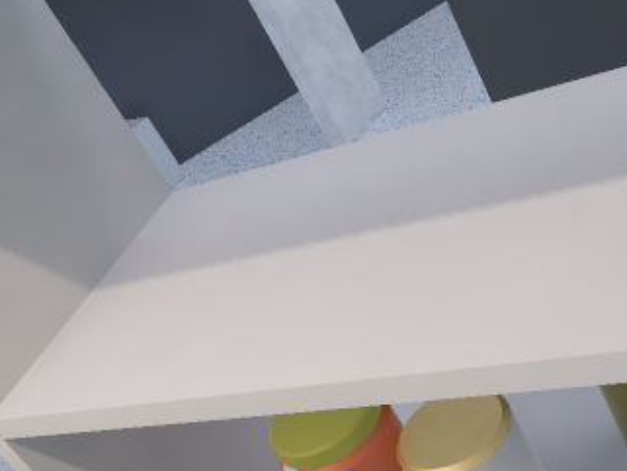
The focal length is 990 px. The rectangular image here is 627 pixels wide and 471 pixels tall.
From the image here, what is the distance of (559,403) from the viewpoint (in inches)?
27.93

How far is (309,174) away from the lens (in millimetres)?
648

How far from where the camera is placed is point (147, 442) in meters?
0.684

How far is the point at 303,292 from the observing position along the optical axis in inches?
20.56

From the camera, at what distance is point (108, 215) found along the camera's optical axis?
2.281 ft

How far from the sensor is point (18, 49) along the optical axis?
2.165 ft

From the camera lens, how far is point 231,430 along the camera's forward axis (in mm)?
755

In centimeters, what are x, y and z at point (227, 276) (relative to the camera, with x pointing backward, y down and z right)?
(-58.4, 2.5, -5.1)

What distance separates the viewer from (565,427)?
0.687 meters

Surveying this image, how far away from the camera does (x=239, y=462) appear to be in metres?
0.756
